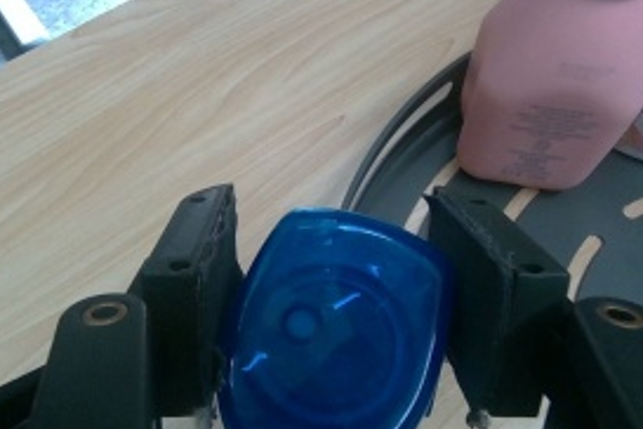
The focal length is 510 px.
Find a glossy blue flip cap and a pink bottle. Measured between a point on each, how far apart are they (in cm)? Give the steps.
Glossy blue flip cap: pixel (335, 328), depth ≈ 8.9 cm
Pink bottle: pixel (557, 78), depth ≈ 20.7 cm
Gap across the image ≈ 12.6 cm
Depth gap = 20.7 − 8.9 = 11.8 cm
Straight-line distance = √(gap across the image² + depth gap²) = √(12.6² + 11.8²) = 17.3 cm
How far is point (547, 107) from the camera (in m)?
0.218
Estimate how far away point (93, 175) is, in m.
0.300
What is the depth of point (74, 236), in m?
0.280
